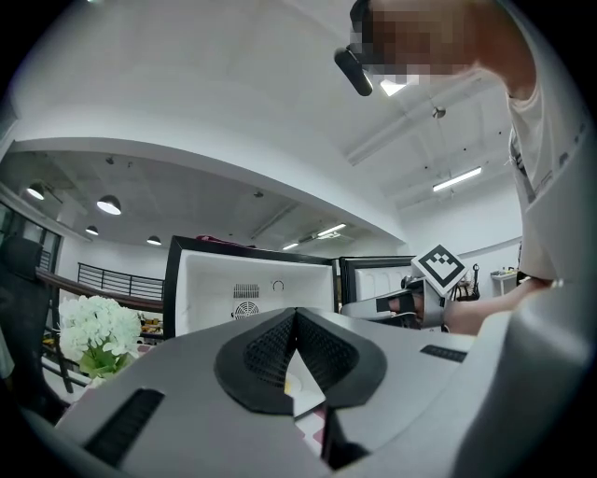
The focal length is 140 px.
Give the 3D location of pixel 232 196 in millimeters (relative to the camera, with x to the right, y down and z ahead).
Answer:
(-1370, -931, 2821)

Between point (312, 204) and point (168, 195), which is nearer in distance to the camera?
point (312, 204)

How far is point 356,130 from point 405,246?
11.362ft

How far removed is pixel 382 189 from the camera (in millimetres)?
3224

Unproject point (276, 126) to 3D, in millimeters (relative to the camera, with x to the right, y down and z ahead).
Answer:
(-271, -1562, 1627)

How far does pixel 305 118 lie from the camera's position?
6.132 feet

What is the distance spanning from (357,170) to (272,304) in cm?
316.6

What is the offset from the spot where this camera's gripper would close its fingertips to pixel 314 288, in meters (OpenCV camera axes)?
(0.051, 0.102, 0.324)

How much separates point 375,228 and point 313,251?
3367 mm

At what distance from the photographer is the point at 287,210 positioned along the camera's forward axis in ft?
11.398

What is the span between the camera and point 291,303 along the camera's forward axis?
0.509 m

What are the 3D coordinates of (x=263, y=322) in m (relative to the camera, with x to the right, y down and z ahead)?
(-0.021, 0.053, 0.080)

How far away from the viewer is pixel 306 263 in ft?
1.167

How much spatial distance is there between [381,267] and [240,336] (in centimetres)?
43.5

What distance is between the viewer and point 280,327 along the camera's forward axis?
0.084 m

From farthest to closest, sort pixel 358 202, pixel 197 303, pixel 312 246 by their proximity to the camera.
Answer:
pixel 312 246
pixel 358 202
pixel 197 303

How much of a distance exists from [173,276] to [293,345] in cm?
21.5

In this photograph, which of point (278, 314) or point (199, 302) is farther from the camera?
point (199, 302)

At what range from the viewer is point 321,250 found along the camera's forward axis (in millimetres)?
5712

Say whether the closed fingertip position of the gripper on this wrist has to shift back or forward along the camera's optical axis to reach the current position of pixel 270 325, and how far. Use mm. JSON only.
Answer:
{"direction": "back", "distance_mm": 31}

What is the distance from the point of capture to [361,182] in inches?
104.47

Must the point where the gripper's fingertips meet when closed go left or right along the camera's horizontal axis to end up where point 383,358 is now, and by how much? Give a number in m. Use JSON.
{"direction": "right", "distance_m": 0.028}

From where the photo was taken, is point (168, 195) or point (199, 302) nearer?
point (199, 302)

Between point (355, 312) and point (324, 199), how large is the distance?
68.03 inches

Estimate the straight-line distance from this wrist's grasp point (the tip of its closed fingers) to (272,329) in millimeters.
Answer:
40

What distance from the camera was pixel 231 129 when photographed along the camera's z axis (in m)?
1.221

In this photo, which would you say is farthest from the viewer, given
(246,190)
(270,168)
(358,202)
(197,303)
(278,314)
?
(246,190)
